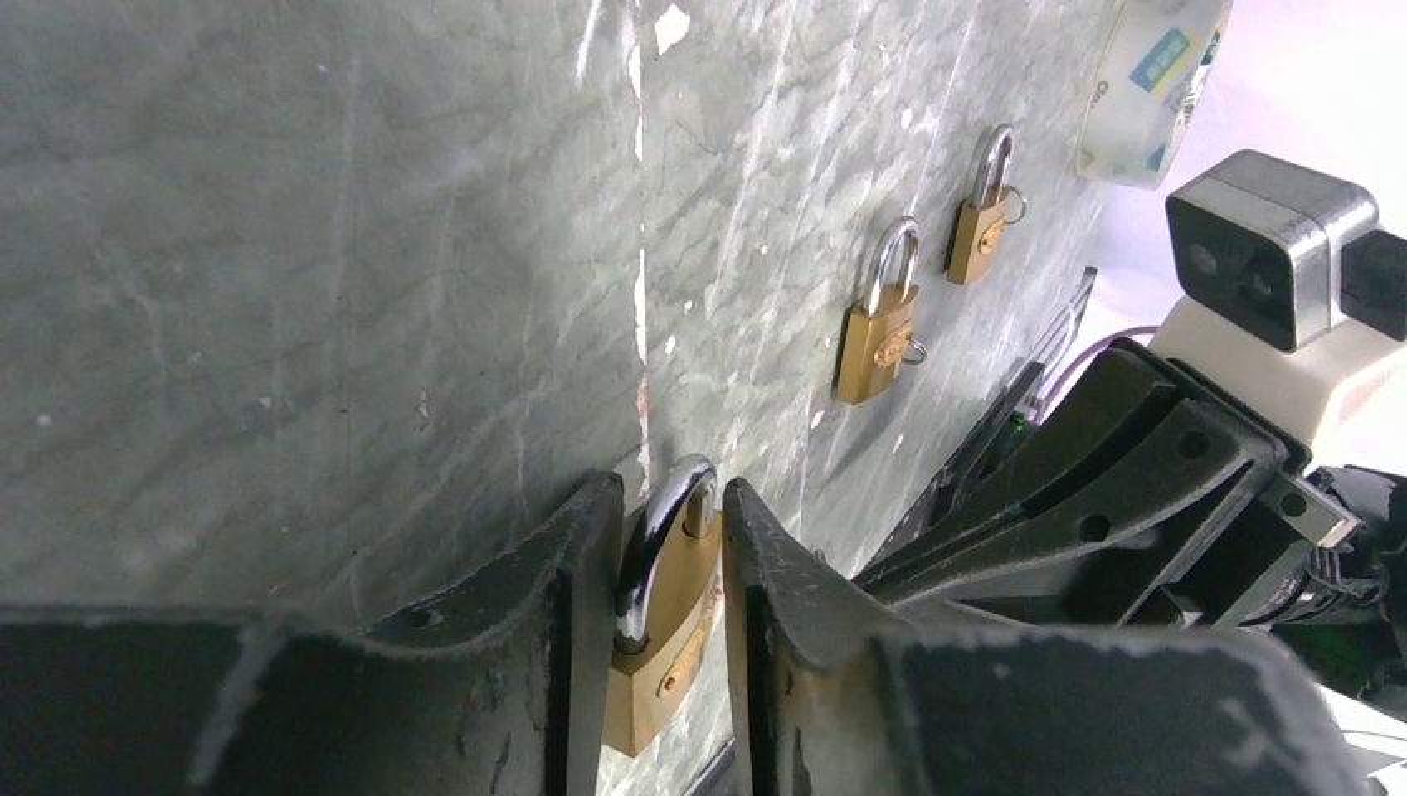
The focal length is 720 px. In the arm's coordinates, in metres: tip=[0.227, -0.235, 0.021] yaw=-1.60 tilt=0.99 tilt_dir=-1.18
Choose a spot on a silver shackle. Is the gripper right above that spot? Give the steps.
Silver shackle: at (906, 232)
Spot straight below the gripper: (667, 484)
Error right in the image ≈ 0.124 m
Error up in the image ≈ 0.022 m
Image right, in the arm's axes = (cos(yaw), sin(yaw)) = (cos(-1.60), sin(-1.60)) = (-0.029, -1.000)
Image up, in the arm's axes = (-sin(yaw), cos(yaw)) = (1.000, -0.029)
Move = error right × image right + error up × image up = 0.124 × (-0.029, -1.000) + 0.022 × (1.000, -0.029) = (0.018, -0.125) m
Target = tip + move = (0.227, -0.235) + (0.018, -0.125) = (0.245, -0.360) m
Distance to move = √(0.018² + (-0.125)²) = 0.126 m
Lined up (within 0.02 m)? 0.126 ≥ 0.02, so no
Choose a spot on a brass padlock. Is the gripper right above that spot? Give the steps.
Brass padlock: at (876, 344)
Spot straight below the gripper: (667, 484)
Error right in the image ≈ 0.104 m
Error up in the image ≈ -0.009 m, after correcting for the viewing angle (in raw pixels, the point is above the landing spot)
Image right, in the arm's axes = (cos(yaw), sin(yaw)) = (cos(-1.60), sin(-1.60)) = (-0.029, -1.000)
Image up, in the arm's axes = (-sin(yaw), cos(yaw)) = (1.000, -0.029)
Move = error right × image right + error up × image up = 0.104 × (-0.029, -1.000) + (-0.009) × (1.000, -0.029) = (-0.012, -0.104) m
Target = tip + move = (0.227, -0.235) + (-0.012, -0.104) = (0.215, -0.339) m
Distance to move = √((-0.012)² + (-0.104)²) = 0.105 m
Lined up (within 0.02 m)? 0.105 ≥ 0.02, so no
